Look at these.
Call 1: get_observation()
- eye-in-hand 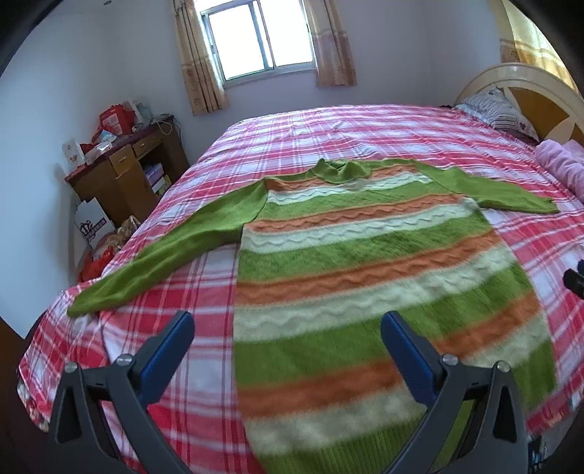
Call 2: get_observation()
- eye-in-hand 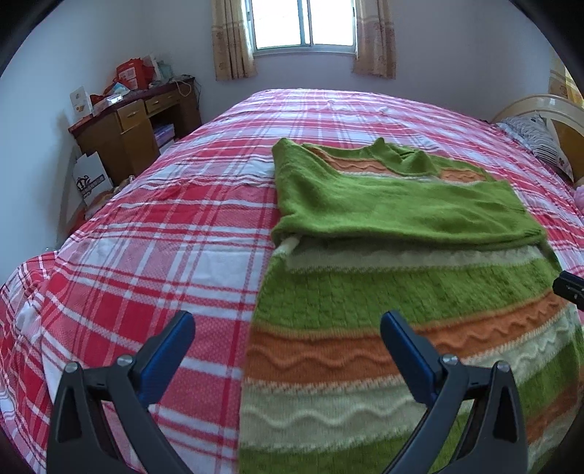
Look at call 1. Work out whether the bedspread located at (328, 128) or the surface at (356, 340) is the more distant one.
the bedspread located at (328, 128)

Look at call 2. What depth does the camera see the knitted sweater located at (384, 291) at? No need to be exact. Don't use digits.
one hundred forty millimetres

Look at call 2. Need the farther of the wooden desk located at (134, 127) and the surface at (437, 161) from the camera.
the wooden desk located at (134, 127)

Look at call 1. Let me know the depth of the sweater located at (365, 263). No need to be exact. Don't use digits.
two hundred fifty-one millimetres

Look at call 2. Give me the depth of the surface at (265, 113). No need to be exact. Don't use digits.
five hundred thirty-four millimetres

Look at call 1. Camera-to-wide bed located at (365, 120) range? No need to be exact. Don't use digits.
seven hundred seventy-four millimetres

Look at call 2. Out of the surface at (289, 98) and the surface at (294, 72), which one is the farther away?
the surface at (294, 72)

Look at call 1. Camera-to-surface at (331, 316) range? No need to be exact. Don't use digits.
two hundred thirteen millimetres

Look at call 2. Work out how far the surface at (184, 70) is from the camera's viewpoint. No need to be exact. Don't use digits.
one thousand four hundred fifty-two millimetres

